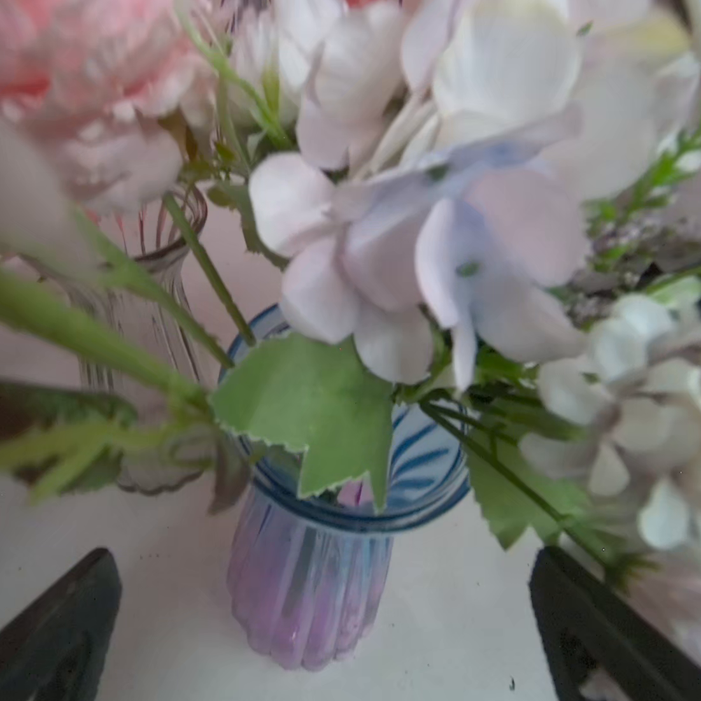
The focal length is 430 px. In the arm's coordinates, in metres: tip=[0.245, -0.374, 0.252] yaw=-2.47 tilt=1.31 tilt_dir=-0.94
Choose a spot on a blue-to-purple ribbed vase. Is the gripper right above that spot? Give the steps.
Blue-to-purple ribbed vase: at (280, 572)
Where the gripper would land: below the image
Offset right in the image ≈ -0.003 m
Offset up in the image ≈ 0.054 m
Image right, in the arm's axes = (cos(yaw), sin(yaw)) = (cos(-2.47), sin(-2.47)) = (-0.783, -0.622)
Image up, in the arm's axes = (-sin(yaw), cos(yaw)) = (0.622, -0.783)
Move = offset right · image right + offset up · image up = -0.003 · (-0.783, -0.622) + 0.054 · (0.622, -0.783) = (0.036, -0.040) m
New position = tip + move = (0.245, -0.374) + (0.036, -0.040) = (0.281, -0.414) m
Length of the move = √(0.036² + (-0.040)²) = 0.054 m
Lined up (within 0.02 m)? 0.054 ≥ 0.02, so no
